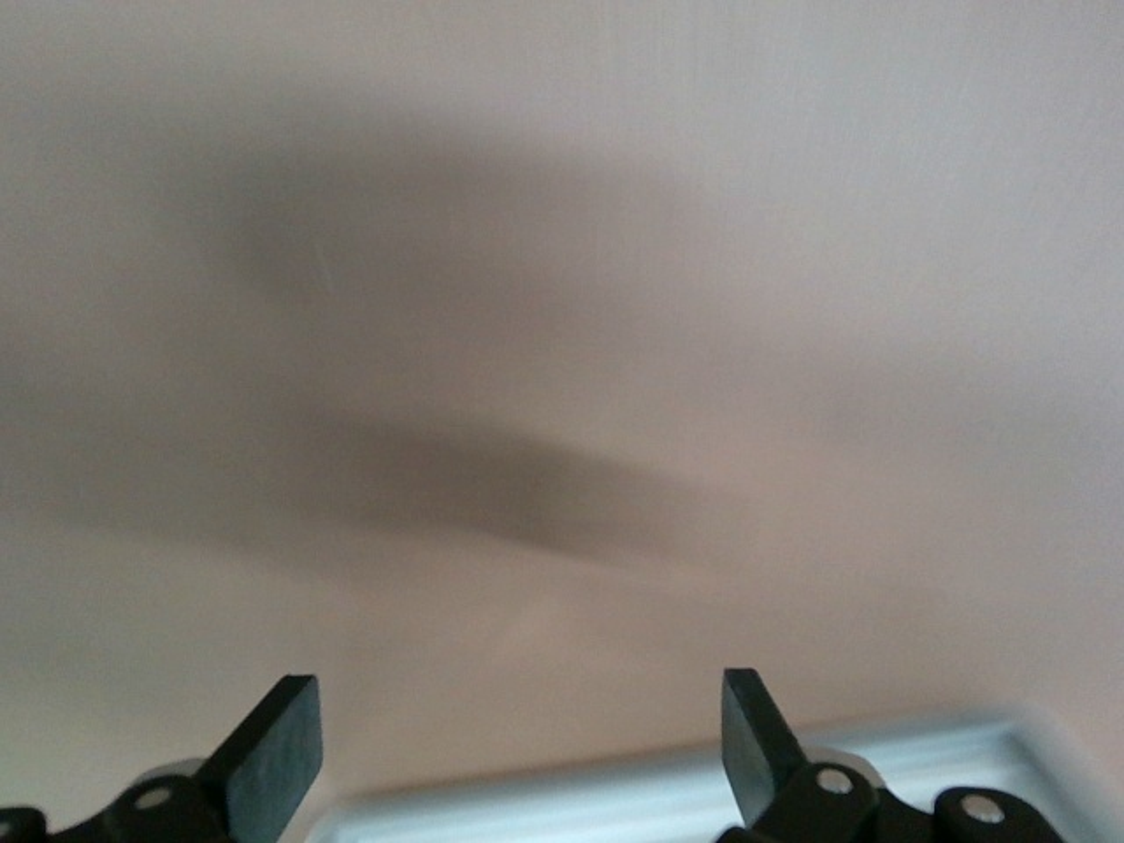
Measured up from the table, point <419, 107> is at zero millimetres.
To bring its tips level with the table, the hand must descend sixty-nine millimetres.
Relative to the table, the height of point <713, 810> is twenty-two millimetres.
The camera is one hundred ninety-three millimetres above the table.
